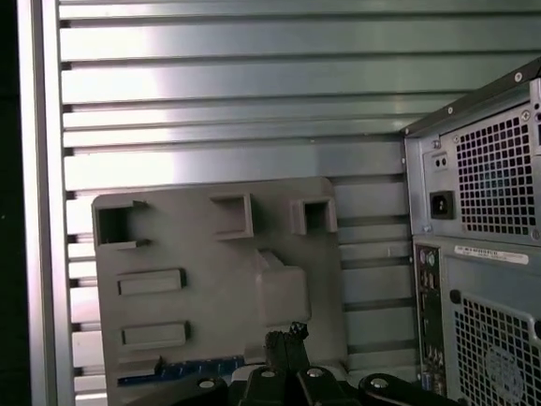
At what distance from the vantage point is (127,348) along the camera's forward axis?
313 millimetres

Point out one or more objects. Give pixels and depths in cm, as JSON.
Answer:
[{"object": "grey holder block", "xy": [215, 282], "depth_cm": 33.2}]

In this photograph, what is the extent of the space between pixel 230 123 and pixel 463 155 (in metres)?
0.197

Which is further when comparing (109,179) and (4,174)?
(4,174)

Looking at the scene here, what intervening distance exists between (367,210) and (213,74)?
0.192m

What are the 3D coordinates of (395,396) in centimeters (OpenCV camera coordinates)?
(3.5, 5.5, 10.5)

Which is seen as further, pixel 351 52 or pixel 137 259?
pixel 351 52

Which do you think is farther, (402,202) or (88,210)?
(402,202)

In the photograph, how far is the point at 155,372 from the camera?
0.305 metres

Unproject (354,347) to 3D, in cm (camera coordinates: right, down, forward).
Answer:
(7.8, 13.5, 34.8)

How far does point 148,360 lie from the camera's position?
1.053 feet

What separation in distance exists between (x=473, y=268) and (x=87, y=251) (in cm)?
31.3

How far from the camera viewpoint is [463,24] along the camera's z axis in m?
0.368

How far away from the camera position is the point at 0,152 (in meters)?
1.062

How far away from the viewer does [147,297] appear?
0.326m

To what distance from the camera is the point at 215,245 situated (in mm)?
332

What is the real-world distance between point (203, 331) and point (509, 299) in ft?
0.774

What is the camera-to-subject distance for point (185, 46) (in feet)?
1.121
